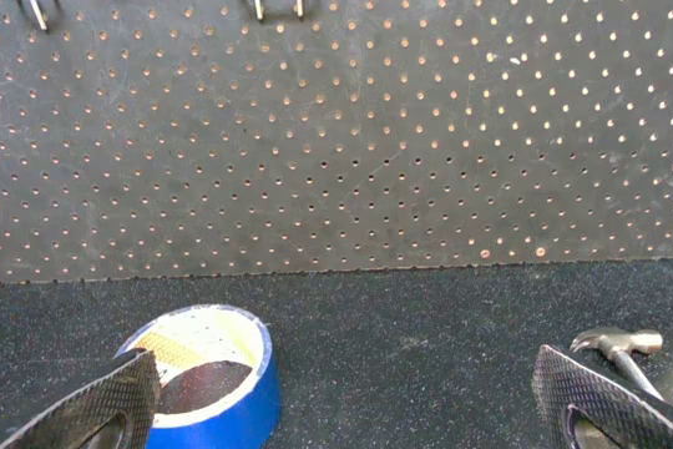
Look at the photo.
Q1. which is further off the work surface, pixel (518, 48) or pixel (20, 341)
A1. pixel (518, 48)

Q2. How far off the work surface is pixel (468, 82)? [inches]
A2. 6.4

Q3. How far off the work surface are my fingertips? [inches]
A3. 5.9

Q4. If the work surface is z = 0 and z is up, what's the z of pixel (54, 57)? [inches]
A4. 7.6

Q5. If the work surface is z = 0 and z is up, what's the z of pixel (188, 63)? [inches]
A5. 7.2

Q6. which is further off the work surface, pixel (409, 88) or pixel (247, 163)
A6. pixel (409, 88)

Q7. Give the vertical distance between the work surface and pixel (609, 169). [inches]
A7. 3.5

